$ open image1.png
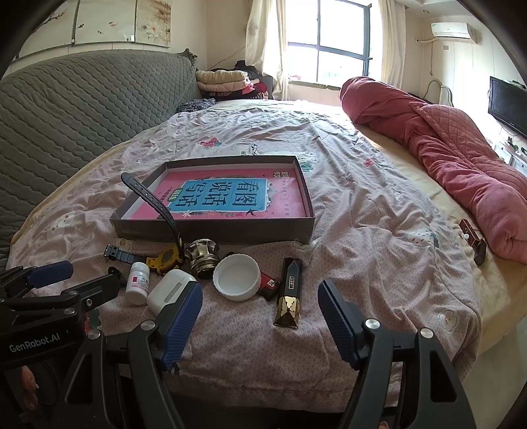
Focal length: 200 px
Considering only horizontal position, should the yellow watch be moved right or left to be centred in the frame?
right
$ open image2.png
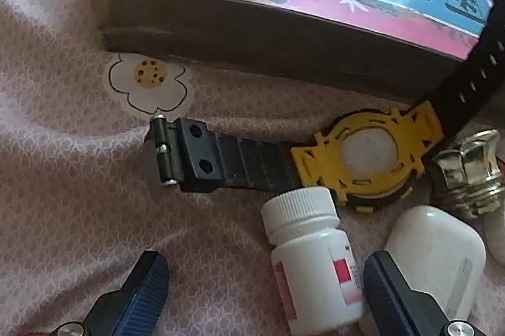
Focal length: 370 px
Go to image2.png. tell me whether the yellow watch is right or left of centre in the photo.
right
